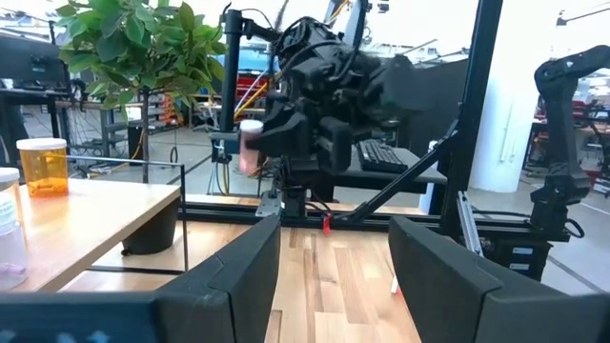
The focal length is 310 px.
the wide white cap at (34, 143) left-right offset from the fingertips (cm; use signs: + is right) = -33.3
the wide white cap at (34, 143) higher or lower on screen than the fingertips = higher
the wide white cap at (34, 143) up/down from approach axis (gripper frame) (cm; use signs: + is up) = -3.3
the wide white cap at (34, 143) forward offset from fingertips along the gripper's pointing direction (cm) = 25.3
